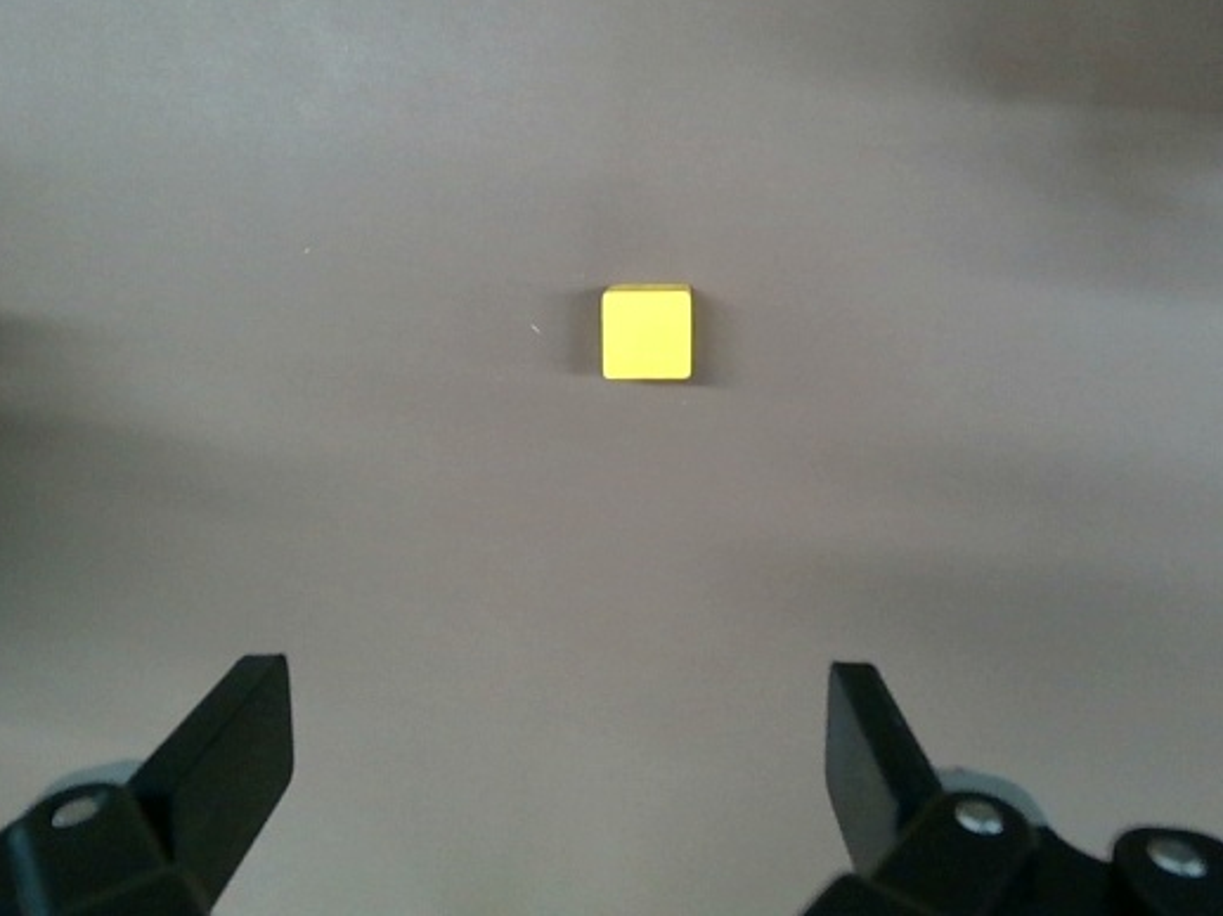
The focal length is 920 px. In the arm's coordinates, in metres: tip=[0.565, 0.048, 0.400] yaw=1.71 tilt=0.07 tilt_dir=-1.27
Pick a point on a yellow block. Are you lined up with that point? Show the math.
Yellow block: pixel (646, 318)
Where the gripper would land: (646, 377)
Offset right in the picture ≈ 0.001 m
Offset up in the picture ≈ 0.033 m
Picture right, in the arm's axes = (cos(yaw), sin(yaw)) = (cos(1.71), sin(1.71)) = (-0.139, 0.990)
Picture up, in the arm's axes = (-sin(yaw), cos(yaw)) = (-0.990, -0.139)
Move = offset right · picture right + offset up · picture up = 0.001 · (-0.139, 0.990) + 0.033 · (-0.990, -0.139) = (-0.033, -0.004) m
Goal = tip + move = (0.565, 0.048) + (-0.033, -0.004) = (0.532, 0.044) m
Distance to move = √((-0.033)² + (-0.004)²) = 0.033 m
Lined up (within 0.02 m)? 0.033 ≥ 0.02, so no
